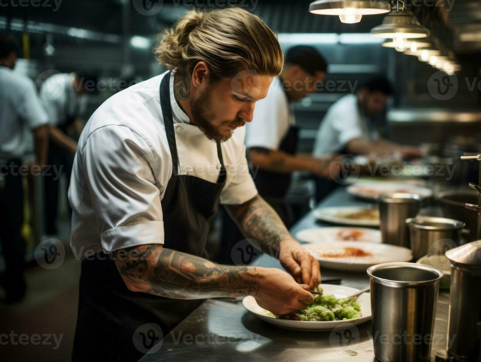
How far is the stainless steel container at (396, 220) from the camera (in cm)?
194.3
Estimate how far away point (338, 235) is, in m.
2.193
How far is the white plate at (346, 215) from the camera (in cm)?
260.2
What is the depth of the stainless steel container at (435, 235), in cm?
166.8
